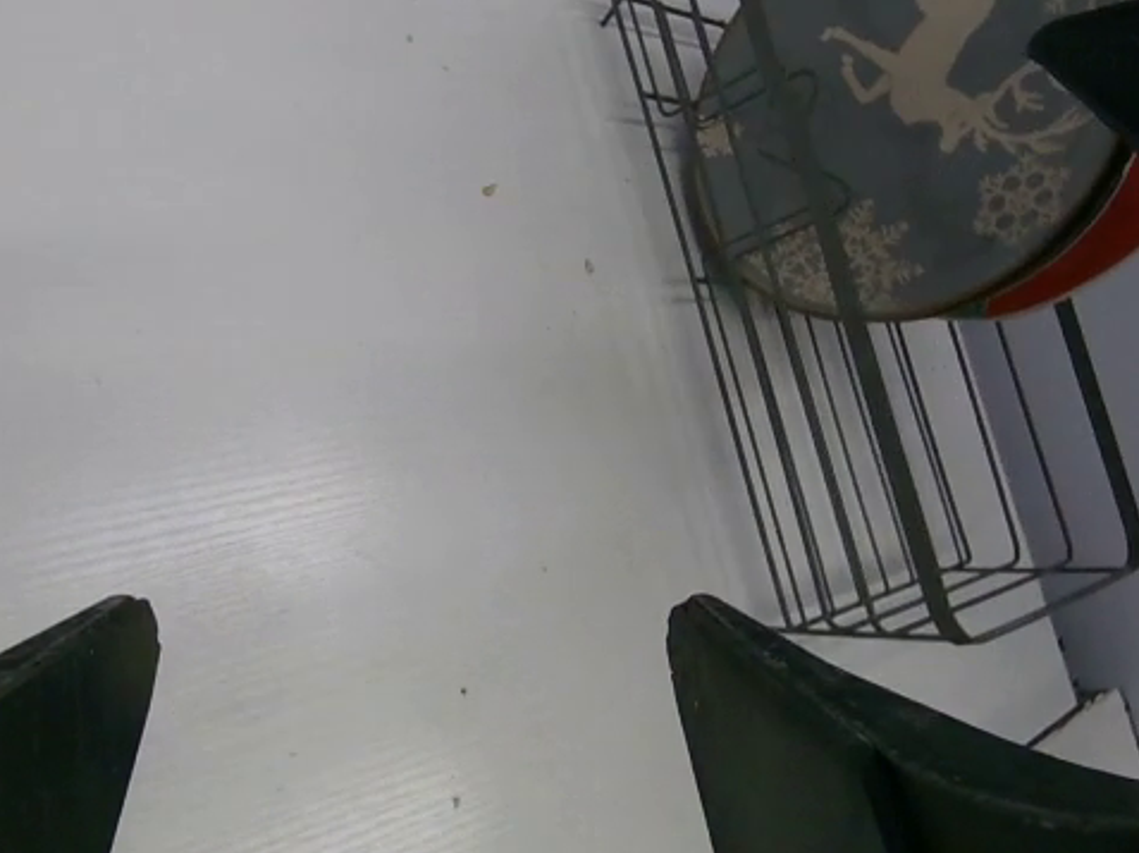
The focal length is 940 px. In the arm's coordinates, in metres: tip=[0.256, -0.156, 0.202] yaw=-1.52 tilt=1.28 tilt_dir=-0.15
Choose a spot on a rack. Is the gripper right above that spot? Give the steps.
Rack: at (910, 493)
Where the gripper would land: (108, 716)
Gap right in the image: about 0.296 m
Gap up in the image: about 0.100 m
Image right, in the arm's axes = (cos(yaw), sin(yaw)) = (cos(-1.52), sin(-1.52)) = (0.051, -0.999)
Image up, in the arm's axes = (-sin(yaw), cos(yaw)) = (0.999, 0.051)
Move = gap right * image right + gap up * image up = 0.296 * (0.051, -0.999) + 0.100 * (0.999, 0.051) = (0.115, -0.291) m
Goal = tip + move = (0.256, -0.156) + (0.115, -0.291) = (0.371, -0.447) m
Length of the move = sqrt(0.115^2 + (-0.291)^2) = 0.313 m
Lined up (within 0.02 m)? 0.313 >= 0.02, so no
